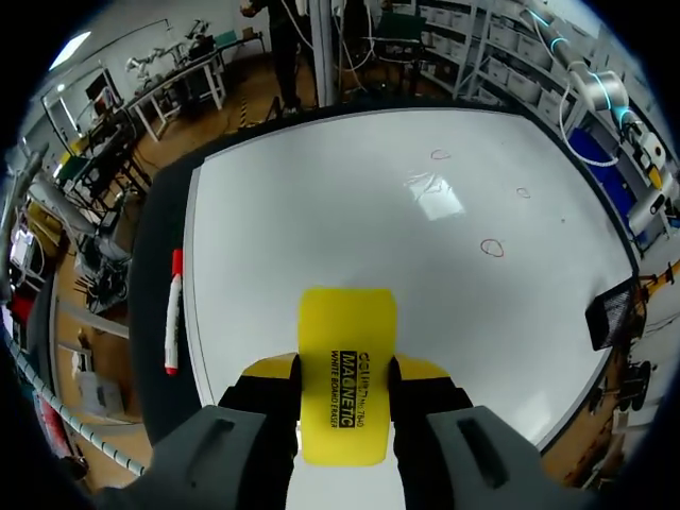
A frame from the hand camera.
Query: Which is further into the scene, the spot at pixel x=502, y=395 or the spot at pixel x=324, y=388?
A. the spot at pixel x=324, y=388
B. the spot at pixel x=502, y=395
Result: B. the spot at pixel x=502, y=395
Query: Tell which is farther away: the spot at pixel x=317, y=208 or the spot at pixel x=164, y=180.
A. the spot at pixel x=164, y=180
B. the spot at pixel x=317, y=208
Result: A. the spot at pixel x=164, y=180
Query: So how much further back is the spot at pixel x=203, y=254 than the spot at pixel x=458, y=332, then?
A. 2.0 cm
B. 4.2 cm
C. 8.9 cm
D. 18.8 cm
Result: B. 4.2 cm
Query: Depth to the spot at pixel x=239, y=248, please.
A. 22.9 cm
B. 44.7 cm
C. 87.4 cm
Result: A. 22.9 cm
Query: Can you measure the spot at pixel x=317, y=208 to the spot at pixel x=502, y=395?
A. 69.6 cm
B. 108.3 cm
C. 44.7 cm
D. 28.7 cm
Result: D. 28.7 cm
